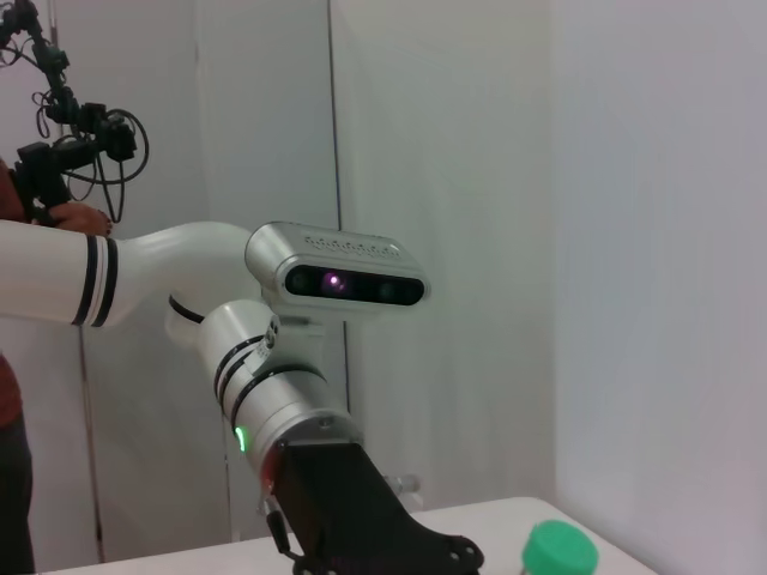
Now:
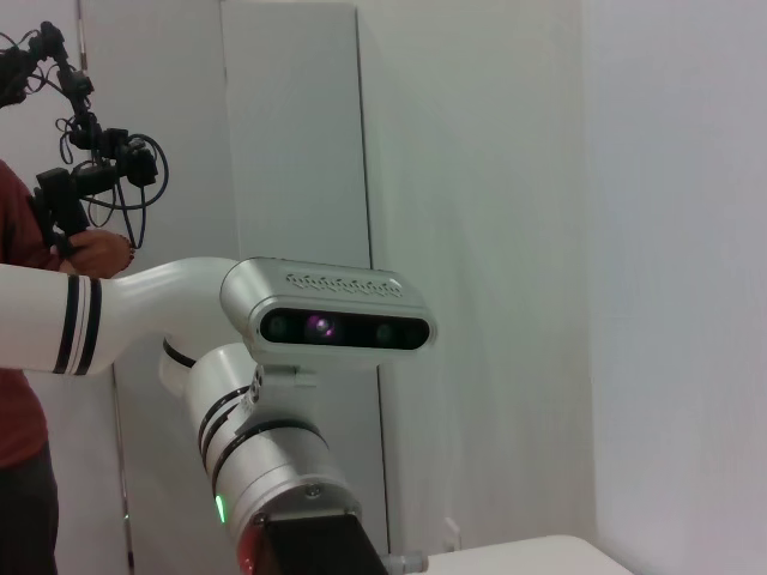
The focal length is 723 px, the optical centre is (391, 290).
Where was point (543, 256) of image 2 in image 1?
[511, 238]
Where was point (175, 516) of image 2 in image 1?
[145, 489]
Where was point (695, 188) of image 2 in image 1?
[653, 175]
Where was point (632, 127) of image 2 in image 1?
[597, 117]
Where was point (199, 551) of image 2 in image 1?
[168, 523]
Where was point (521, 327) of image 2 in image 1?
[489, 306]
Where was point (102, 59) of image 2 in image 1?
[76, 33]
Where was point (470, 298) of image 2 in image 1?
[440, 278]
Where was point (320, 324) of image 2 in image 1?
[334, 280]
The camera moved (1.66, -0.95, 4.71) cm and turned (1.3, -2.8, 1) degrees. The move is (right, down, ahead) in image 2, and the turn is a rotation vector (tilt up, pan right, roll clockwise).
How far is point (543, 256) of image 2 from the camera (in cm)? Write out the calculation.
In image 1: (511, 238)
Lens distortion: small
Corrected for the turn = (511, 238) rotated by (-1.3, 2.8, -1) degrees = (547, 252)
Parallax in x = 547 - 543 = 4 px, too small to triangulate
Depth by eye ~ 120.9 cm
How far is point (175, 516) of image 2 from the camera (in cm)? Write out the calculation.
In image 1: (145, 489)
Lens distortion: small
Corrected for the turn = (145, 489) rotated by (-1.3, 2.8, -1) degrees = (186, 508)
Parallax in x = 186 - 175 = 11 px
Pixels from centre = 186 - 391 = -205 px
Depth = (focal length * move right - pixels from centre * move ahead) / parallax = (723 * 1.66 - (-205) * 4.71) / 11 = (1200.18 - (-965.55)) / 11 = 2165.73 / 11 = 196.9 cm
